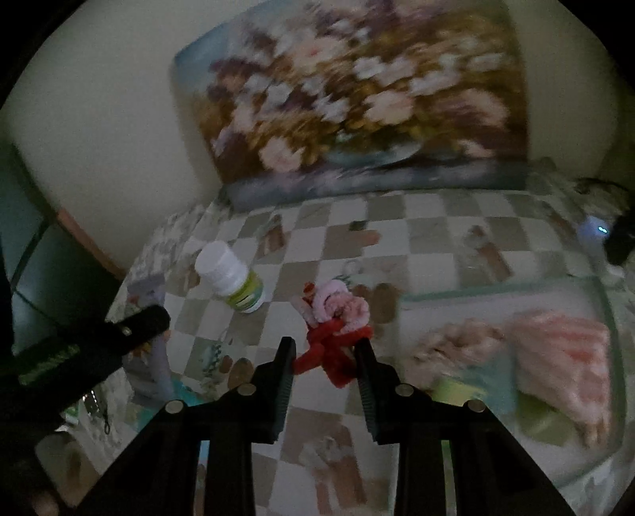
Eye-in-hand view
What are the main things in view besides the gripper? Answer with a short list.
Flower painting, bottle, fuzzy flower, tray of cloths, checkered tablecloth
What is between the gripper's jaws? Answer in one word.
Flower
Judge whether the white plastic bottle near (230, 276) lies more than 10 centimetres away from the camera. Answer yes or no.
Yes.
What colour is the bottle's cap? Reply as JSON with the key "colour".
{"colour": "white"}
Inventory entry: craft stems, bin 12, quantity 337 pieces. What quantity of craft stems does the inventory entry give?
337 pieces
